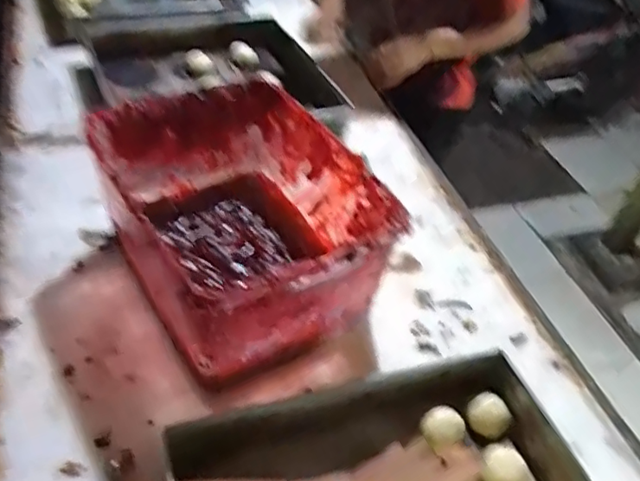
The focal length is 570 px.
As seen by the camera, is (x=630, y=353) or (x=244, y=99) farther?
(x=630, y=353)

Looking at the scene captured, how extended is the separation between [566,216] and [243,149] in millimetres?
1782

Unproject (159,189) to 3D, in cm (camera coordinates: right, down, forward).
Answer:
(-24.4, -7.8, 87.5)

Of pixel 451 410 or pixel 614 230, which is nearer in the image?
pixel 451 410

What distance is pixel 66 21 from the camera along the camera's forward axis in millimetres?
1309

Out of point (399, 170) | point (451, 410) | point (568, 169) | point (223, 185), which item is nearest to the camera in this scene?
point (451, 410)

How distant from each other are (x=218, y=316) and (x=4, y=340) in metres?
0.32

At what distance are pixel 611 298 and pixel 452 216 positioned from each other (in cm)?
126.5

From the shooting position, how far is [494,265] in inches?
35.96

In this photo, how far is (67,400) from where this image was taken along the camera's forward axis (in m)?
0.69

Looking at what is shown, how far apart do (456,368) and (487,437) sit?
0.09 metres

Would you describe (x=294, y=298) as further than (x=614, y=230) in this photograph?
No

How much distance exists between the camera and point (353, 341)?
781 mm

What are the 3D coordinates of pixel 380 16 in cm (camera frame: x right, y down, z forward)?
(13.6, -50.4, 129.7)

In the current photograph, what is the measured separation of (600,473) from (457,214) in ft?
1.70

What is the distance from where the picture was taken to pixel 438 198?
1.06m

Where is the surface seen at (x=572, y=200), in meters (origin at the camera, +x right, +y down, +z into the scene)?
(1.098, -0.175, 2.496)

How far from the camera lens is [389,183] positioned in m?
1.02

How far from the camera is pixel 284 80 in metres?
1.36

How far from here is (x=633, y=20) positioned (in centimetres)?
243.3

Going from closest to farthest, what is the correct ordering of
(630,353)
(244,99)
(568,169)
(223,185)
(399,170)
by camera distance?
(244,99) → (223,185) → (399,170) → (630,353) → (568,169)

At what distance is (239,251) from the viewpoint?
32.78 inches

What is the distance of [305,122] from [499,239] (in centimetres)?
165.6
